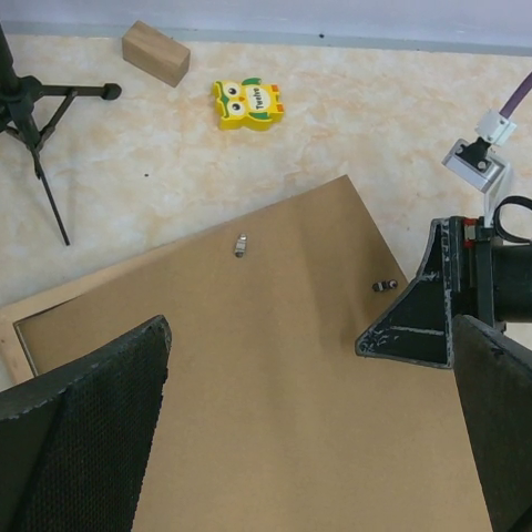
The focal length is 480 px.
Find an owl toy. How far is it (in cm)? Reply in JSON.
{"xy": [249, 105], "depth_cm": 49.8}
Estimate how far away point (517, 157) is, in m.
0.617
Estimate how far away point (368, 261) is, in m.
0.491
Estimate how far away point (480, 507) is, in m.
0.444
